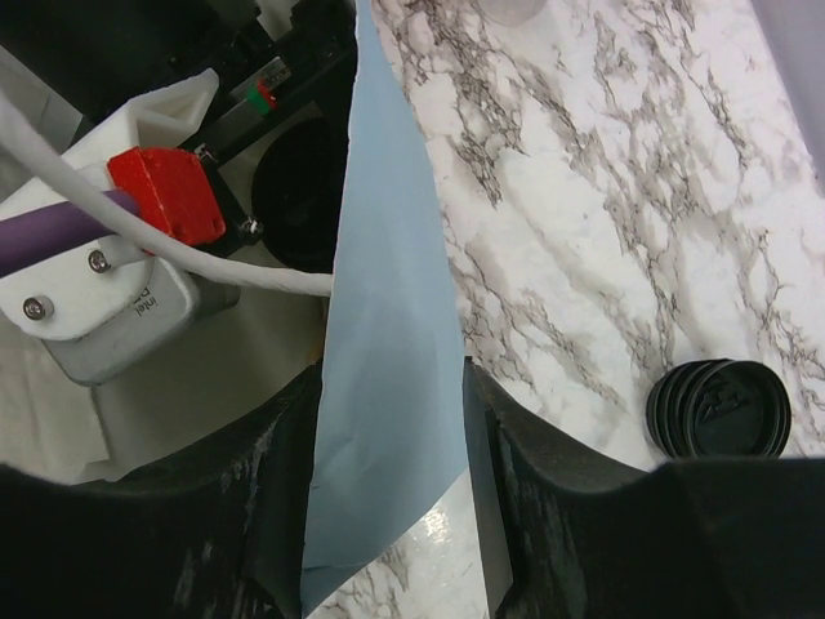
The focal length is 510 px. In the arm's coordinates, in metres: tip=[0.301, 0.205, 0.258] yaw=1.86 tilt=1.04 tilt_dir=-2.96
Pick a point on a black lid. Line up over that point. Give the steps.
Black lid: pixel (719, 406)
Where the gripper would land: (350, 387)
Error right in the picture ~ 0.278 m
Error up in the picture ~ -0.018 m
Picture right, in the arm's axes = (cos(yaw), sin(yaw)) = (cos(1.86), sin(1.86)) = (-0.285, 0.958)
Picture up, in the arm's axes = (-sin(yaw), cos(yaw)) = (-0.958, -0.285)
Move = error right * picture right + error up * picture up = 0.278 * (-0.285, 0.958) + (-0.018) * (-0.958, -0.285) = (-0.062, 0.271) m
Goal = tip + move = (0.301, 0.205) + (-0.062, 0.271) = (0.239, 0.476) m
Length of the move = sqrt((-0.062)**2 + 0.271**2) = 0.278 m
Already lined up (within 0.02 m)? 0.278 >= 0.02, so no
